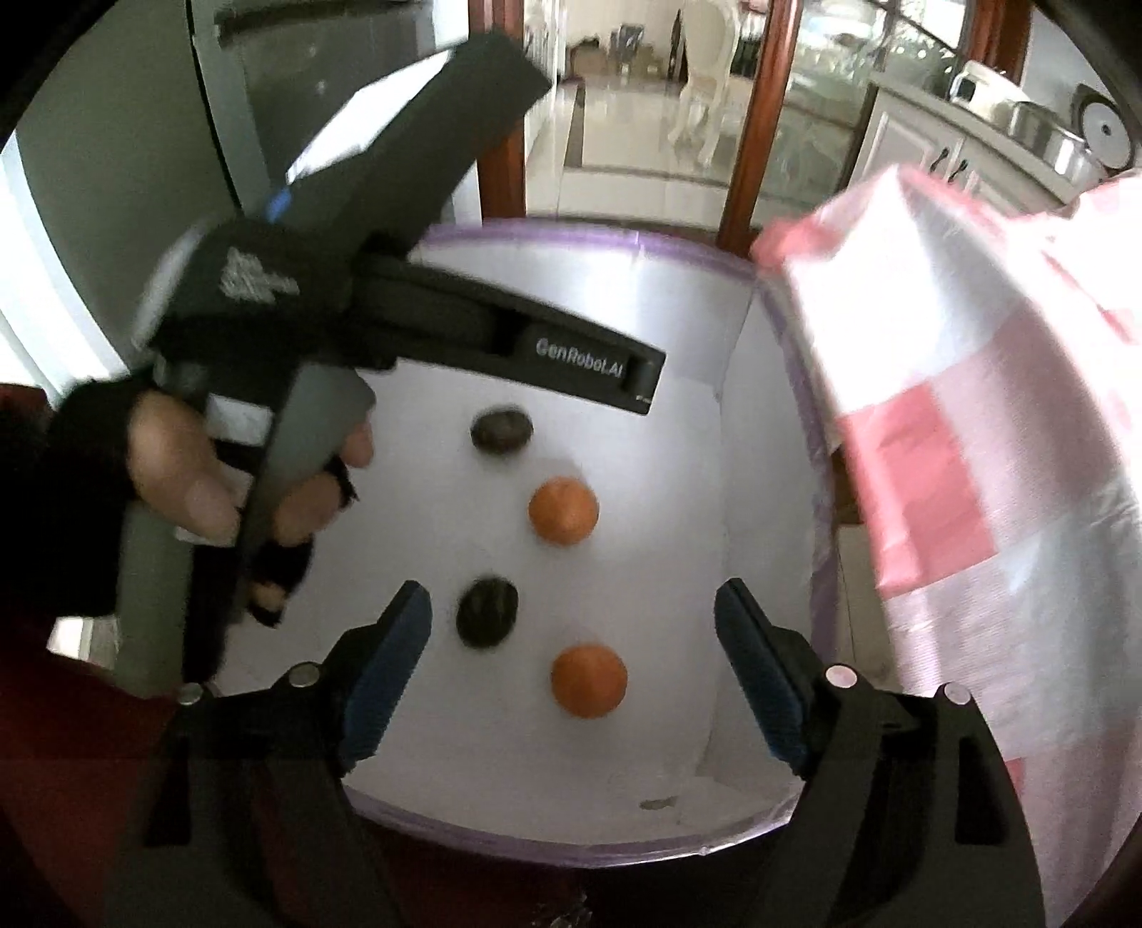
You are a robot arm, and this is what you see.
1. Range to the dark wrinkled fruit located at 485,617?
about 9 inches
